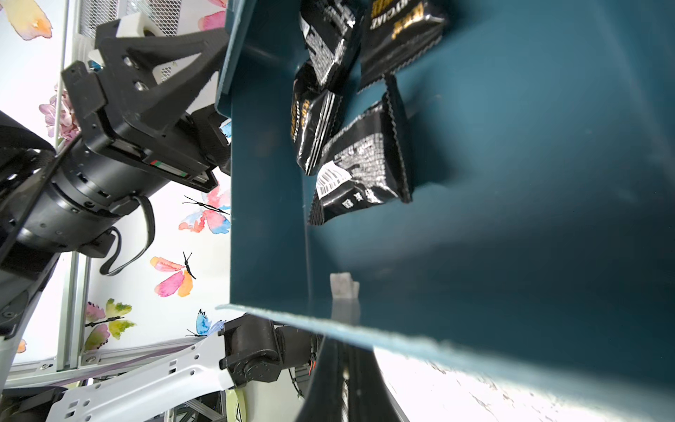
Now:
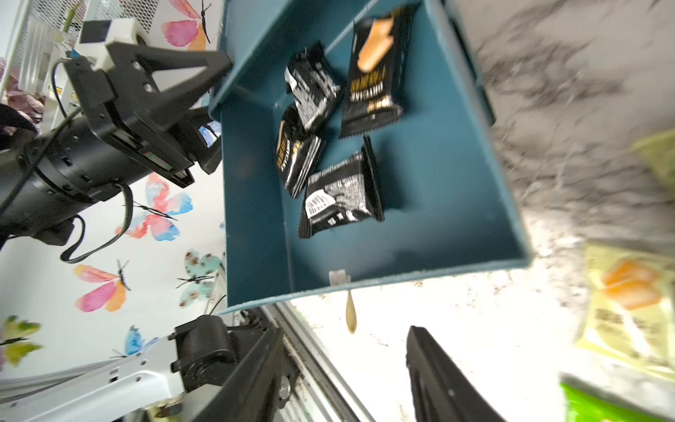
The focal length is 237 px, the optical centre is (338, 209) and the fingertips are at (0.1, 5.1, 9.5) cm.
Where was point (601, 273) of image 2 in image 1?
out of view
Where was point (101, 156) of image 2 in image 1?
[113, 170]
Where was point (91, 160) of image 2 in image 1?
[105, 175]
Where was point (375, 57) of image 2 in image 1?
out of view
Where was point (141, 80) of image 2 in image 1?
[131, 78]
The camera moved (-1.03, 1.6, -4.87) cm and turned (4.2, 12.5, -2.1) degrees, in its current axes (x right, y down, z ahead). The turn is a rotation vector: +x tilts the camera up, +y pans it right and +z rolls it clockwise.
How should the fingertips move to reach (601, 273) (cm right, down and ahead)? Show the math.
Same point in image 1: out of view, so can't triangulate
Depth ≈ 17.3 cm
Right of the camera ≈ 19.3 cm
Down from the camera ≈ 4.4 cm
From the fingertips = (right, down, depth) - fingertips = (19.3, 4.4, 17.3) - (0.1, 5.1, 9.5) = (19.2, -0.7, 7.8) cm
Is that point where the fingertips would close? no
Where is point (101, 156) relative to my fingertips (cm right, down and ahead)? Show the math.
Same point in image 1: (113, 170)
Lens distortion: small
Without the rotation = (113, 170) rotated by (-4.2, -12.5, 2.1) degrees = (-7, 167)
Parallax in x = -7 - 101 = -108 px
Pixels from centre = -7 - 338 = -345 px
Depth = (focal length × move right - pixels from centre × move ahead) / parallax = (237 × (-1.03) - (-345) × (-4.87)) / (-108) = (-244.11 - 1680.15) / (-108) = -1924.26 / (-108) = 17.8 cm
Right of the camera ≈ -18.0 cm
Down from the camera ≈ -3.7 cm
From the fingertips = (right, down, depth) - fingertips = (-18.0, -3.7, 17.8) - (0.1, 5.1, 9.5) = (-18.1, -8.8, 8.3) cm
Is that point where the fingertips would close? no
